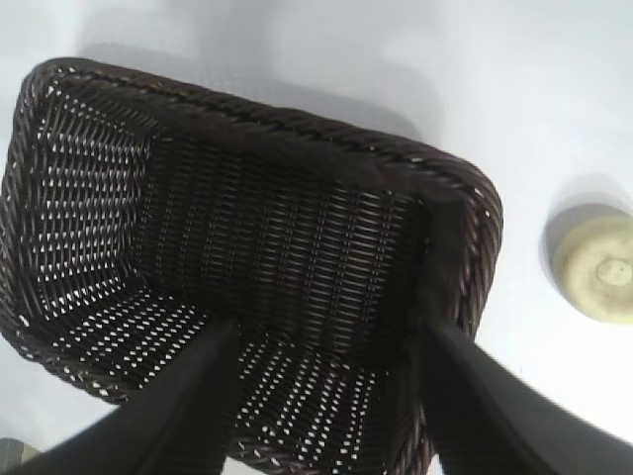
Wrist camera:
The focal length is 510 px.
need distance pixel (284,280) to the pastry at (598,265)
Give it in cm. 19.2 centimetres
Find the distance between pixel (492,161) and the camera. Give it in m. 0.322 metres
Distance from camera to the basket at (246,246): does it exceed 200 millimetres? yes
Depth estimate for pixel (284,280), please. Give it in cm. 35.0 centimetres
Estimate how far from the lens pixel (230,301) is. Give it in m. 0.359 metres
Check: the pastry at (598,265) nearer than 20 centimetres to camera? no
